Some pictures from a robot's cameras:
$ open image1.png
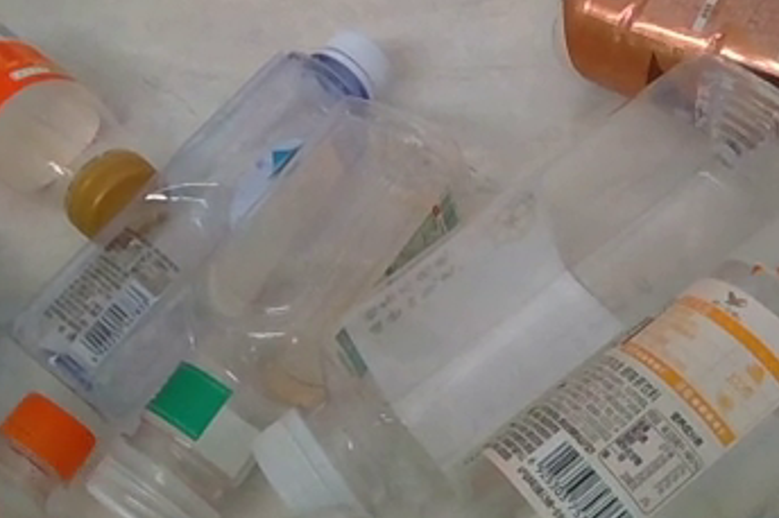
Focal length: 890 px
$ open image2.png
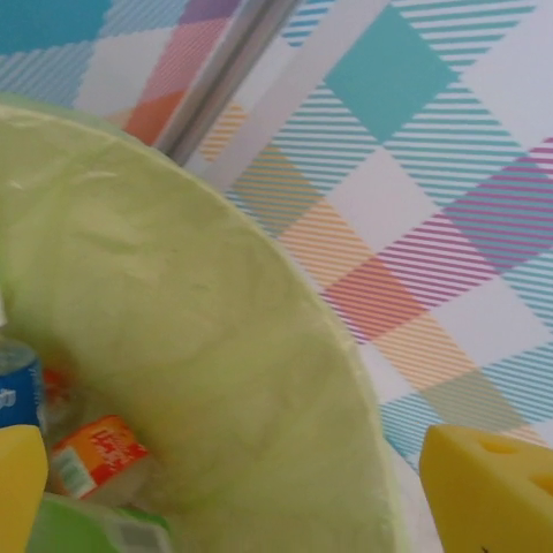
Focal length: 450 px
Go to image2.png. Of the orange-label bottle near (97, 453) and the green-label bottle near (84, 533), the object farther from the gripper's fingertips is the orange-label bottle.
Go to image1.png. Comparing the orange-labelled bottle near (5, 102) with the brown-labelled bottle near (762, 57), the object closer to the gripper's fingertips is the brown-labelled bottle.
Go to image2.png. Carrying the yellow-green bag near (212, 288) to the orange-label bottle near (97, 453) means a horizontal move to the left in the frame.
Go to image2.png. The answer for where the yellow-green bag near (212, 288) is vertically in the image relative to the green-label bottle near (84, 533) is up.
